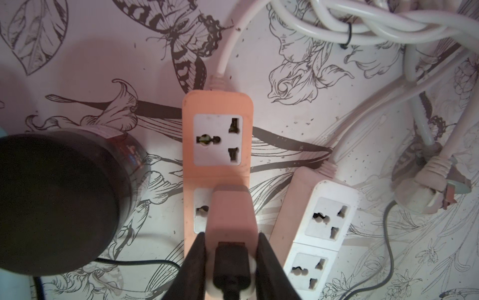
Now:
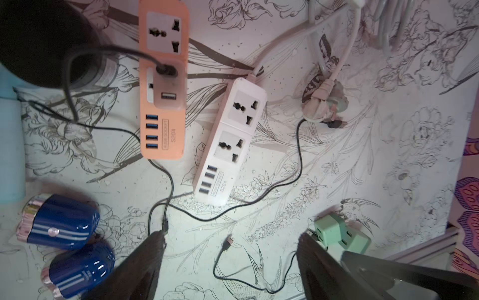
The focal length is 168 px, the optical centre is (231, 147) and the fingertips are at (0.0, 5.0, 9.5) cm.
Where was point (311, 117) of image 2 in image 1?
[418, 210]
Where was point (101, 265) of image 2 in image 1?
out of view
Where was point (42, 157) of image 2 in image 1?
[55, 298]
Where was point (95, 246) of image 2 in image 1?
out of view
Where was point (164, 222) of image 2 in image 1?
out of view
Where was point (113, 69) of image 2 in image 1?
[144, 182]
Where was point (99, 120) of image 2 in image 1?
[125, 243]
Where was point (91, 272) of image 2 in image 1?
out of view
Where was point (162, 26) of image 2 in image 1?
[215, 130]
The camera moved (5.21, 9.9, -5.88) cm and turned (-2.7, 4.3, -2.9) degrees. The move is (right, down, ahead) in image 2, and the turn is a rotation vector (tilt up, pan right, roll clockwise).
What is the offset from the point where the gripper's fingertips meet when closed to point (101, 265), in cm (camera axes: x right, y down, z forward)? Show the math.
Match in image 1: out of view, so can't triangulate
Estimated depth ≈ 22.2 cm
Right of the camera ≈ -17.2 cm
Down from the camera ≈ 14.6 cm
Offset = (right, down, depth) − fingertips = (-17.2, 14.6, 22.2) − (0.0, 5.0, 9.5) = (-17.2, 9.6, 12.7) cm
Between the fingers? no
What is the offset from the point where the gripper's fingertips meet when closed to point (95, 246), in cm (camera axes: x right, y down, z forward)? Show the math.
Match in image 1: out of view, so can't triangulate
Estimated depth ≈ 22.5 cm
Right of the camera ≈ -18.2 cm
Down from the camera ≈ 12.5 cm
Offset = (right, down, depth) − fingertips = (-18.2, 12.5, 22.5) − (0.0, 5.0, 9.5) = (-18.2, 7.5, 13.0) cm
Between the fingers? no
